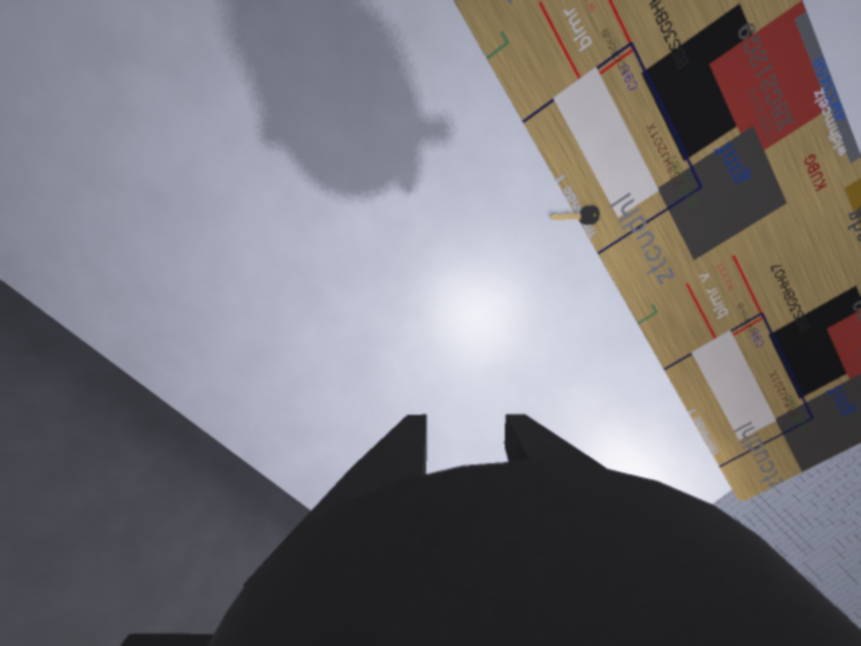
Prompt: How far is the fingertip position from the key?
Response: About 12.7 inches

Prompt: in gripper frame, up/down to the point at column 554, row 96?
Response: 7.6 inches up

Prompt: Give the distance from the end effector fingertips to the point at column 653, row 372.
Response: About 15.1 inches

